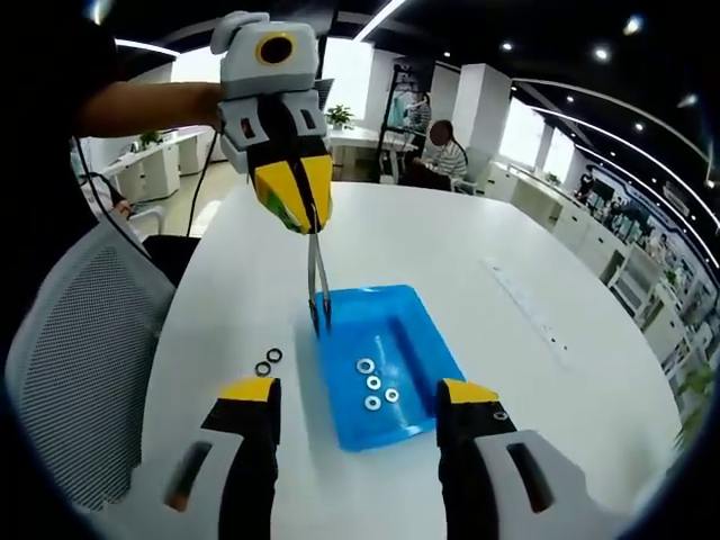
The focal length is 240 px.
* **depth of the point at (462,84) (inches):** 116
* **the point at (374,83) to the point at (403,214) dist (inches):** 160
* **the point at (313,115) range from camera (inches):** 6
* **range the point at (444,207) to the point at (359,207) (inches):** 11
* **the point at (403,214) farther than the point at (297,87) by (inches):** 18
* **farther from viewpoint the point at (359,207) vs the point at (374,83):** point at (374,83)
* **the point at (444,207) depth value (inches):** 27
